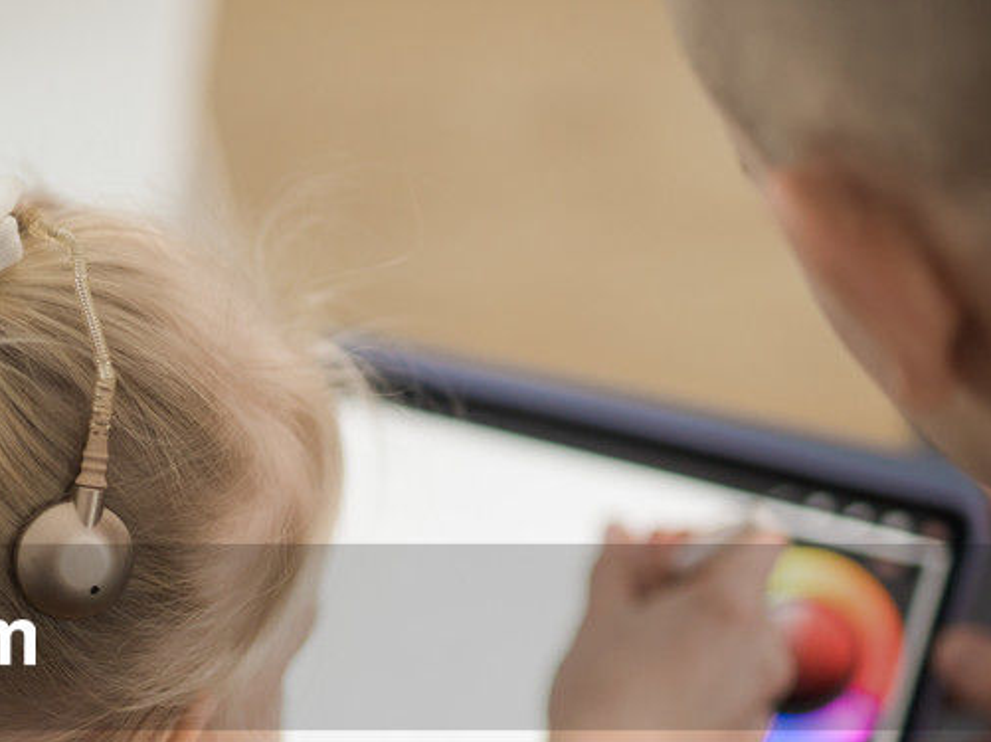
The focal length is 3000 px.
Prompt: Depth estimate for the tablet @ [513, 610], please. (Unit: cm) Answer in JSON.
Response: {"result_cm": 105.9}

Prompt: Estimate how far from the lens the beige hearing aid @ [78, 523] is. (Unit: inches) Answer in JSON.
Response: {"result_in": 30.1}

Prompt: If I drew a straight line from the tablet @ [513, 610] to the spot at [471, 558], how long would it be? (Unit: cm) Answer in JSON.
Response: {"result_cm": 2.3}

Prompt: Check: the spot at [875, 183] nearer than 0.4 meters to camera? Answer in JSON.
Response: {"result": false}

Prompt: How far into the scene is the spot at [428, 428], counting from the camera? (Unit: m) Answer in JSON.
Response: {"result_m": 1.052}

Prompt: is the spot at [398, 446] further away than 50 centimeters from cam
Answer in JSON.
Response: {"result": true}

